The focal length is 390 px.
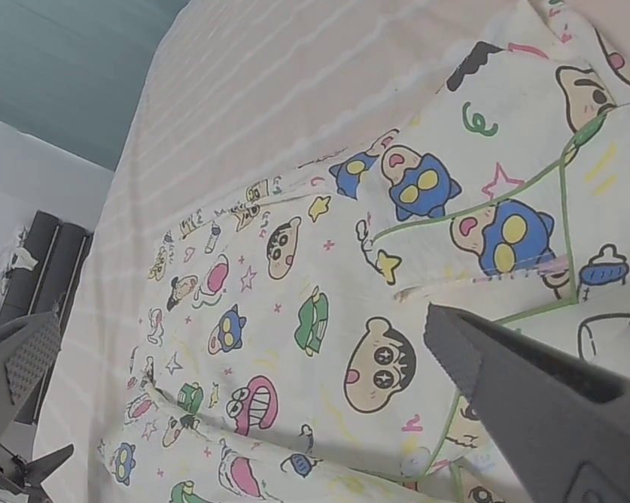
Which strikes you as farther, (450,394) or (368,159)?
(368,159)

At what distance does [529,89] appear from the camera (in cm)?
16.5

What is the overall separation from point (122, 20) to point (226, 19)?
3.293 ft

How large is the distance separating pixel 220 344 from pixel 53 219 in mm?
2235

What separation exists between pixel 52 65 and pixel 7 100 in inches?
19.26

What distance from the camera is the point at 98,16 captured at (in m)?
1.27

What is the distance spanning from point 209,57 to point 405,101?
0.58 m

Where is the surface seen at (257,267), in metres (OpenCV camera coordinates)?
(-0.051, 0.015, 0.358)

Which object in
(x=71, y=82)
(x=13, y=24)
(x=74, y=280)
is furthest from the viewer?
(x=74, y=280)

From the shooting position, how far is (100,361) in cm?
58.3

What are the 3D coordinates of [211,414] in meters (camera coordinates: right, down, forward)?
(-0.080, 0.139, 0.322)

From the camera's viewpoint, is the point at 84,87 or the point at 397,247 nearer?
the point at 397,247

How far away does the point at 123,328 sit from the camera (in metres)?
0.56

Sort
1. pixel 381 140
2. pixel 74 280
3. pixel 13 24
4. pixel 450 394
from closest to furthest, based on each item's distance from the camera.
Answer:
pixel 450 394 < pixel 381 140 < pixel 13 24 < pixel 74 280

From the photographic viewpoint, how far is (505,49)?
0.17m

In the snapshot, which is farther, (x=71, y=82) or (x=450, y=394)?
(x=71, y=82)

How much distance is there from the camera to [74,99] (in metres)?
1.71

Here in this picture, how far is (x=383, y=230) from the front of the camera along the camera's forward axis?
23.7cm

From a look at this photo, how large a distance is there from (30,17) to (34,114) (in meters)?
0.72

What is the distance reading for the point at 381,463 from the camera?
212 mm

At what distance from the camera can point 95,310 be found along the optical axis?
706 mm

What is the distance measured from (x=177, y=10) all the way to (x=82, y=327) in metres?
1.27

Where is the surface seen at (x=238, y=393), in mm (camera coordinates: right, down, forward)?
(-57, 116, 317)
